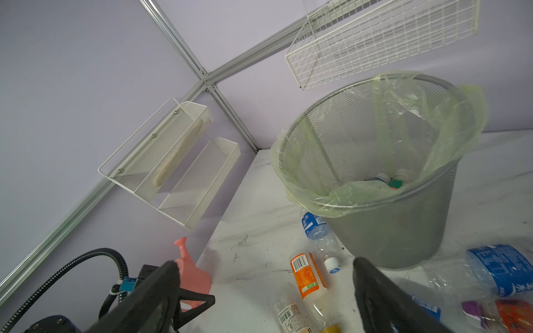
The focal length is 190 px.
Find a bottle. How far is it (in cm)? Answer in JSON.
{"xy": [315, 295], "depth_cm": 38.8}
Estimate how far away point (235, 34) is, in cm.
58.3
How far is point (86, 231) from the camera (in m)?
0.524
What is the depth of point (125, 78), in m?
0.594
